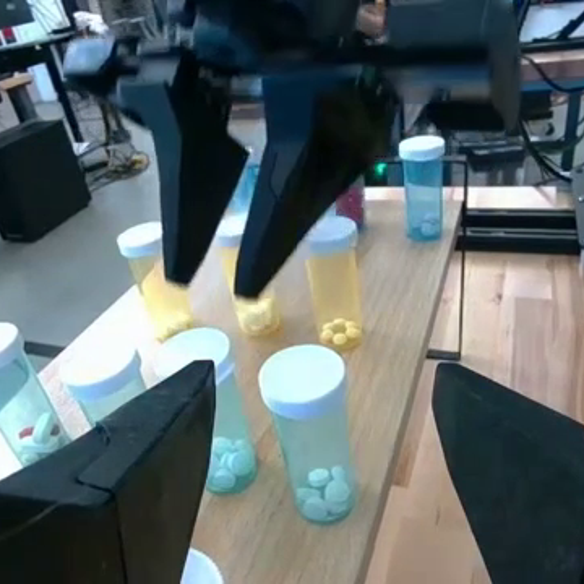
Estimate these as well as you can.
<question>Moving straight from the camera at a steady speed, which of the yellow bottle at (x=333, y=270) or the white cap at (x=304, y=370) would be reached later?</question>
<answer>the yellow bottle</answer>
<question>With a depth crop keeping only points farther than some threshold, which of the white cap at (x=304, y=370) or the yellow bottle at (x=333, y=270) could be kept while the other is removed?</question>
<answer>the yellow bottle</answer>
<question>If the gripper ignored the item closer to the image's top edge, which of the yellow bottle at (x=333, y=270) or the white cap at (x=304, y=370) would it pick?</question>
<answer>the white cap</answer>
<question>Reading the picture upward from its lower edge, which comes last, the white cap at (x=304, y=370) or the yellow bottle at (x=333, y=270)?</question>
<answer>the yellow bottle</answer>
